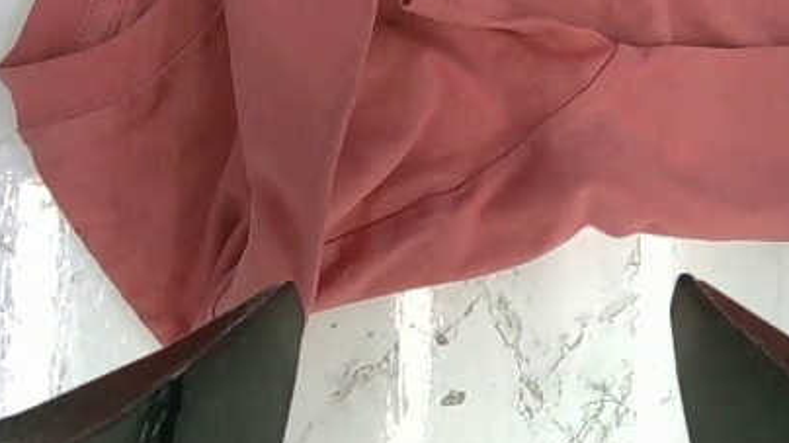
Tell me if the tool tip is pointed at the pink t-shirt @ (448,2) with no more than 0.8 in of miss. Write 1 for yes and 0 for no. 0
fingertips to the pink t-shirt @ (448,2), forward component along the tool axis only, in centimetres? 14.6
